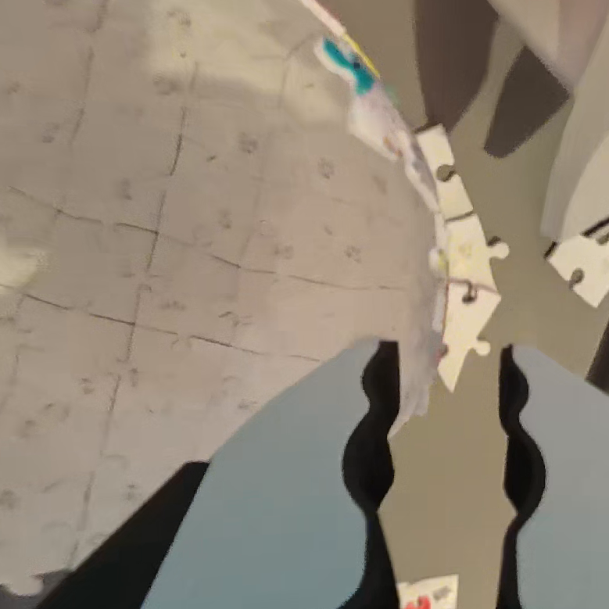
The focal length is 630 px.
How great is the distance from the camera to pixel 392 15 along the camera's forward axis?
195 millimetres

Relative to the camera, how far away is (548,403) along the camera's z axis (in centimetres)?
9.9

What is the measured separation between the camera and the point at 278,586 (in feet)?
0.237

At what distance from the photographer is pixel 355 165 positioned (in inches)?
5.57

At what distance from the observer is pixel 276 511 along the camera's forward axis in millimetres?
84

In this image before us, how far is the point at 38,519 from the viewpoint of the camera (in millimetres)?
141

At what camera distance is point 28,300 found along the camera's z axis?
16.9 centimetres
